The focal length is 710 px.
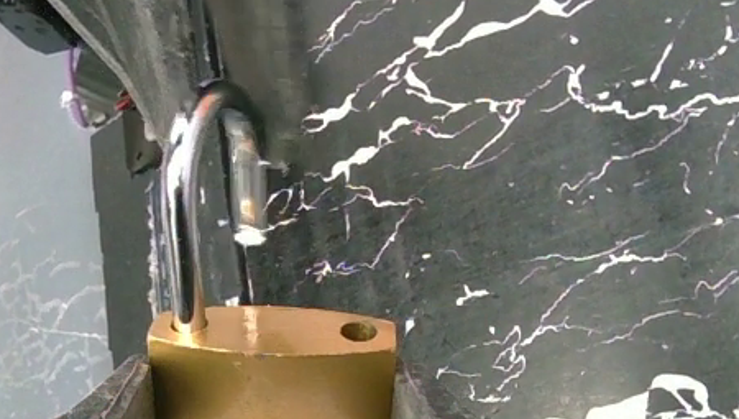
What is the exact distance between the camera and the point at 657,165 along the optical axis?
30.7cm

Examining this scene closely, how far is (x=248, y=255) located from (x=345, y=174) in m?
0.078

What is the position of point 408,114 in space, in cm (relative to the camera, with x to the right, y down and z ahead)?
(1.9, -4.9, 38.1)

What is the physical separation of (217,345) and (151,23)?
0.200ft

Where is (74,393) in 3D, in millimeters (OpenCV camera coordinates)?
(-207, 129, 475)

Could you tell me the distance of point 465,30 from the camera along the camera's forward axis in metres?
0.374

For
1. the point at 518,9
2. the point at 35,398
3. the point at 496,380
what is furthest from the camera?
the point at 35,398

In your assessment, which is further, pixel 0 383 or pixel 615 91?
pixel 0 383

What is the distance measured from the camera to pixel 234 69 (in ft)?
0.448

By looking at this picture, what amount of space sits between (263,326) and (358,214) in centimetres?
24.7

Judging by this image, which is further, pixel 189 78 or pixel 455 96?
pixel 455 96

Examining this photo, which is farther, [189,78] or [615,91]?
[615,91]

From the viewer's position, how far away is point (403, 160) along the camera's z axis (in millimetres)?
375

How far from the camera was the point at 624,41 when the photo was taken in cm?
32.8

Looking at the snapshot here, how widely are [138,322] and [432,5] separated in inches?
10.44

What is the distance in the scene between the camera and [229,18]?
0.133 metres

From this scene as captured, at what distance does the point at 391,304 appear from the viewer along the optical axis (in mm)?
357

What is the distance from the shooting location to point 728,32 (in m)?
0.306

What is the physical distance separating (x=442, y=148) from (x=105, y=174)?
10.76 inches

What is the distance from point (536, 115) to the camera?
1.120 ft

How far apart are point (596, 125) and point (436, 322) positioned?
11.4 cm

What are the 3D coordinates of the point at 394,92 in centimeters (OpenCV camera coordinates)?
(1.3, -6.1, 38.9)

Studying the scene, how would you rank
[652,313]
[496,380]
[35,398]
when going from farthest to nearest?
[35,398] > [496,380] > [652,313]
